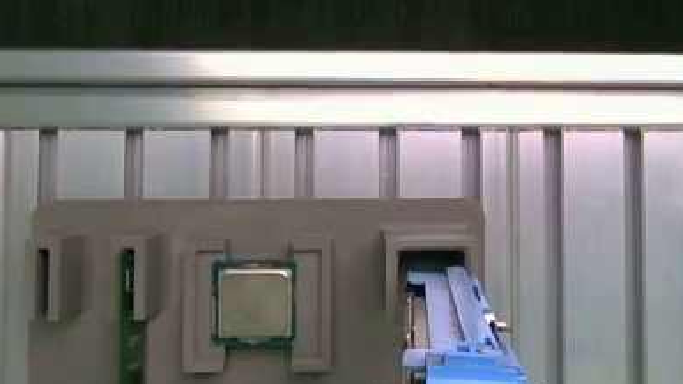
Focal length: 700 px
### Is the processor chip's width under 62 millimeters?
yes

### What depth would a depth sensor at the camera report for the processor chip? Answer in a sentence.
I'd estimate 311 millimeters.

